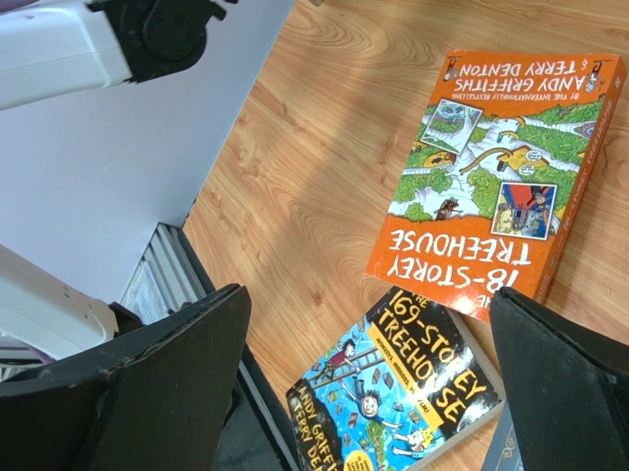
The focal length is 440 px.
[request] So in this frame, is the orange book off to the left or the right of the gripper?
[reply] Right
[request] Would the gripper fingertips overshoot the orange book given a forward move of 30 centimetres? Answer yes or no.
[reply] Yes
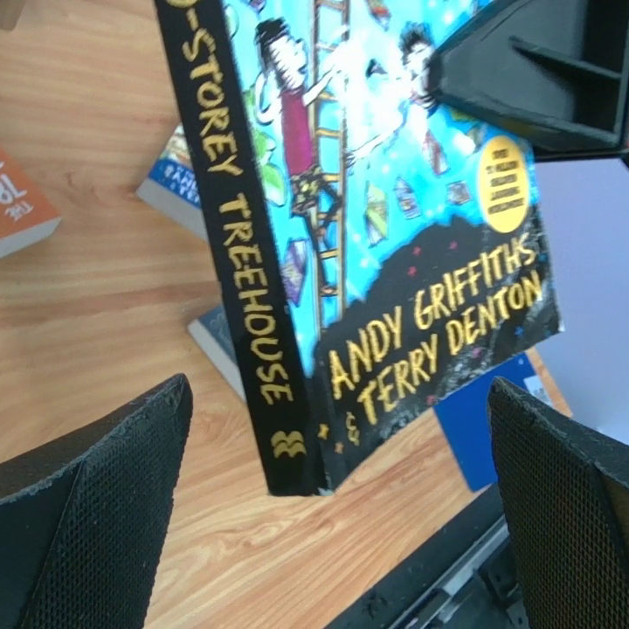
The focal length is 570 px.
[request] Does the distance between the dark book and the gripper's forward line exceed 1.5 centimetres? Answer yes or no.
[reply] Yes
